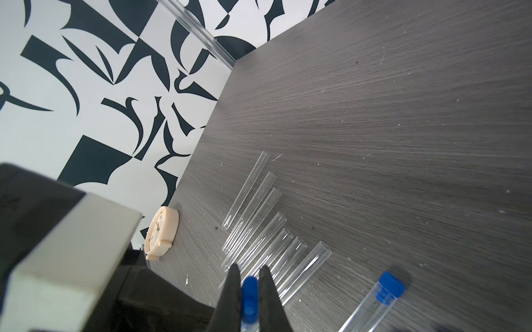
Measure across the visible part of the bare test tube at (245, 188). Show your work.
True size ≈ 15.9 cm
Endpoints: (223, 228), (266, 152)
Size in pixels = √((266 − 223)² + (228 − 152)²) = 87 px
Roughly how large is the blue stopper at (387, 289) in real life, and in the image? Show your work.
True size ≈ 2.2 cm
Endpoints: (379, 300), (396, 278)
Size in pixels = √((396 − 379)² + (300 − 278)²) = 28 px
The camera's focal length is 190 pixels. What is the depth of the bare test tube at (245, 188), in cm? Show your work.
Distance = focal length × true size / size in pixels = 190 × 15.9 / 87 = 34.7 cm
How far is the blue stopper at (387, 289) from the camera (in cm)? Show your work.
Distance = focal length × true size / size in pixels = 190 × 2.2 / 28 = 14.9 cm
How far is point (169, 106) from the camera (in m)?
0.660
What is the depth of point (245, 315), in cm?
6.2
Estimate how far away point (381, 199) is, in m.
0.183
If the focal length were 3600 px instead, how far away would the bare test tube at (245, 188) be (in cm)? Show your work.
Distance = focal length × true size / size in pixels = 3600 × 15.9 / 87 = 657.9 cm
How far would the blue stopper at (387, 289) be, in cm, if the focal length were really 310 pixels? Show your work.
Distance = focal length × true size / size in pixels = 310 × 2.2 / 28 = 24.4 cm
